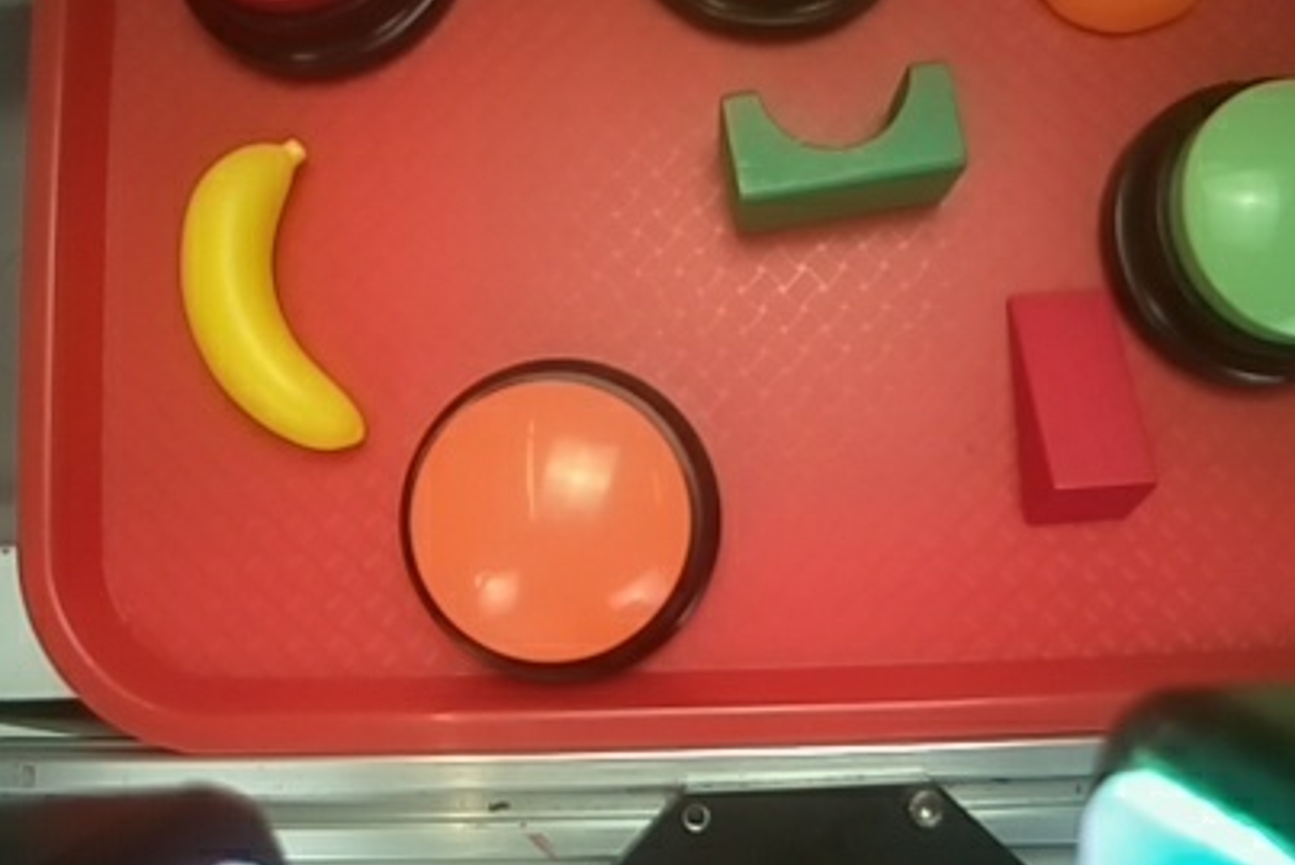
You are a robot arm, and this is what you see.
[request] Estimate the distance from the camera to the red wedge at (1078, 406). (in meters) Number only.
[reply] 0.290
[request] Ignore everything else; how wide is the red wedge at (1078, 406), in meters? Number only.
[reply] 0.034
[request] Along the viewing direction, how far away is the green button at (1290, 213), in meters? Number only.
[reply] 0.273
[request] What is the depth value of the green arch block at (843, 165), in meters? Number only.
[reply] 0.286
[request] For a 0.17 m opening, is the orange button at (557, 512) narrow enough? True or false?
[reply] true
